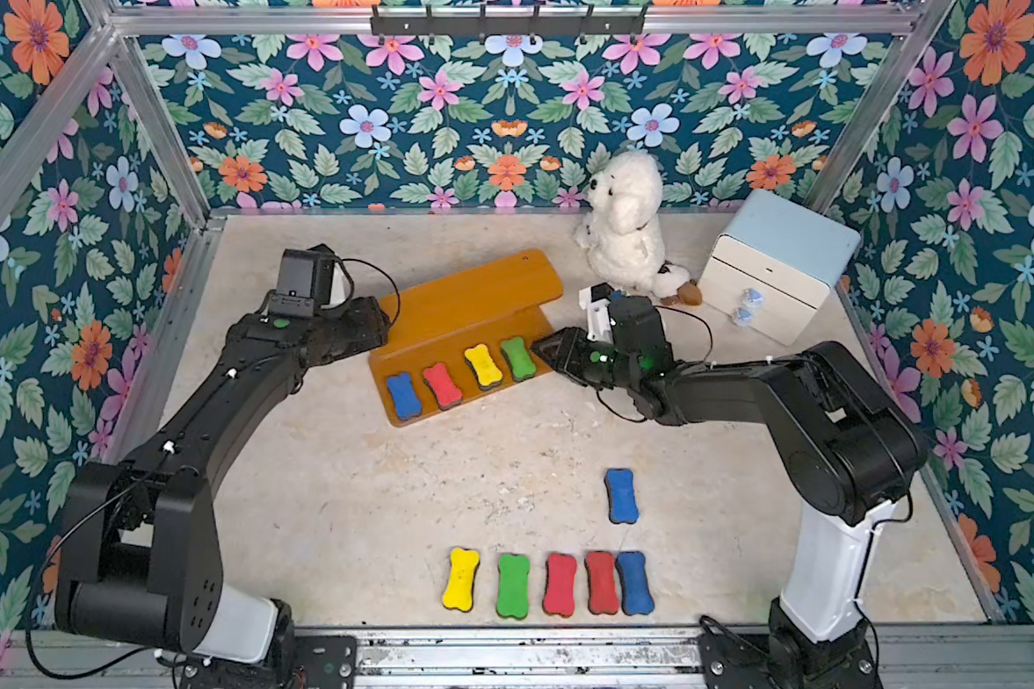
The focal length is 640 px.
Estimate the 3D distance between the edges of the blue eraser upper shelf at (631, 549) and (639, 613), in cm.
7.4
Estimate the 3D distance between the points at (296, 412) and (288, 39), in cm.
57.2
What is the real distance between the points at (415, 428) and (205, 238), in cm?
58.2
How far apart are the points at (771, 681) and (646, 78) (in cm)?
84.7
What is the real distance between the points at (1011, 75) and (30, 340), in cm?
130.2
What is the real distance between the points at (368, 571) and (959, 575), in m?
0.76
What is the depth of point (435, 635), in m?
0.78
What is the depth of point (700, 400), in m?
0.70
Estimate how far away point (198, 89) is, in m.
1.06
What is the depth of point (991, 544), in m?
0.85
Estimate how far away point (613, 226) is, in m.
0.99
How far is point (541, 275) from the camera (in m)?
0.96
